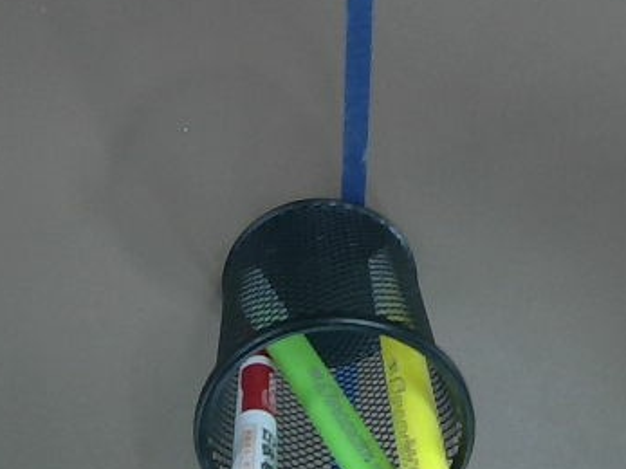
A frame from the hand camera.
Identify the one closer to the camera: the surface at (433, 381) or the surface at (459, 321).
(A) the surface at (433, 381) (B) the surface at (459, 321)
(A)
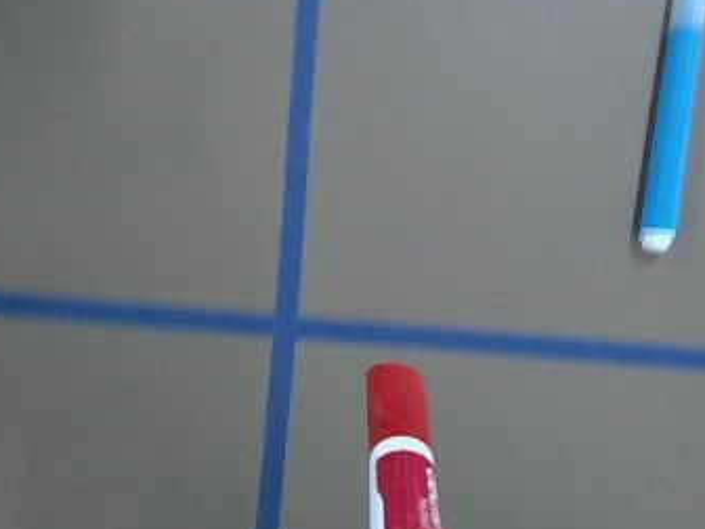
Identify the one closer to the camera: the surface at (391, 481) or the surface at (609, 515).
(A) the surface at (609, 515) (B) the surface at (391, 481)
(B)
